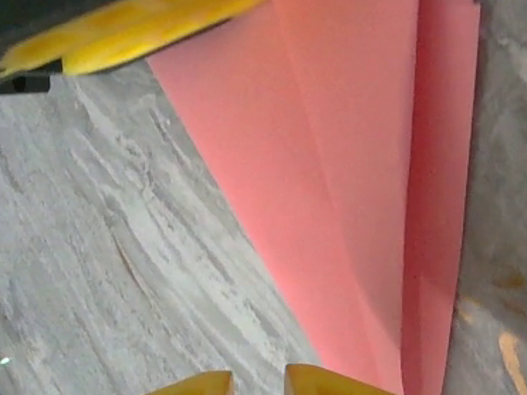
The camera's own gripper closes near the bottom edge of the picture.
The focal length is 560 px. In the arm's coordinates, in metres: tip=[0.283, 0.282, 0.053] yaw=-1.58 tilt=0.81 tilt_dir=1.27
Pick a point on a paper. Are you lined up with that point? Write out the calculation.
Paper: at (296, 101)
Spot straight below the gripper: (380, 320)
Error right in the picture ≈ -0.023 m
Error up in the picture ≈ 0.045 m
Picture right, in the arm's axes = (cos(yaw), sin(yaw)) = (cos(-1.58), sin(-1.58)) = (-0.009, -1.000)
Picture up, in the arm's axes = (-sin(yaw), cos(yaw)) = (1.000, -0.009)
Move = error right · picture right + error up · picture up = -0.023 · (-0.009, -1.000) + 0.045 · (1.000, -0.009) = (0.045, 0.023) m
Target = tip + move = (0.283, 0.282) + (0.045, 0.023) = (0.328, 0.305) m
Length of the move = √(0.045² + 0.023²) = 0.051 m
Lined up (within 0.02 m)? 0.051 ≥ 0.02, so no
